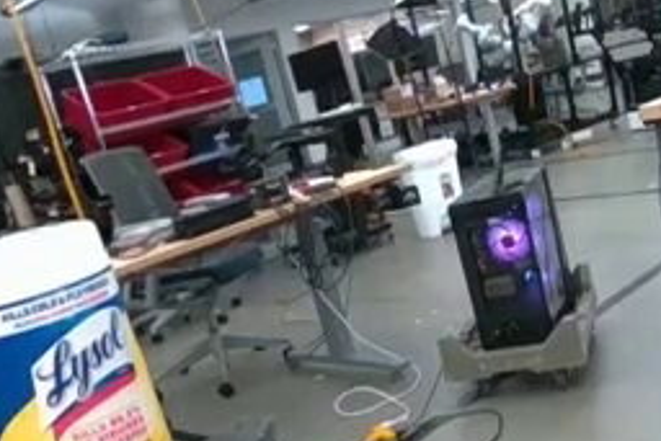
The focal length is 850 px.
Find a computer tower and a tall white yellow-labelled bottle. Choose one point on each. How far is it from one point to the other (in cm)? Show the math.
Computer tower: at (507, 230), depth ≈ 250.7 cm
Tall white yellow-labelled bottle: at (29, 295), depth ≈ 50.3 cm
Offset across the image ≈ 58.1 cm
Depth offset = 250.7 - 50.3 = 200.4 cm
Total distance = √(offset across the image² + depth offset²) = √(58.1² + 200.4²) = 208.7 cm
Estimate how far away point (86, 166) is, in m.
3.39
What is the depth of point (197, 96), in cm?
484.0
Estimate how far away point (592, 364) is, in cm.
268.6
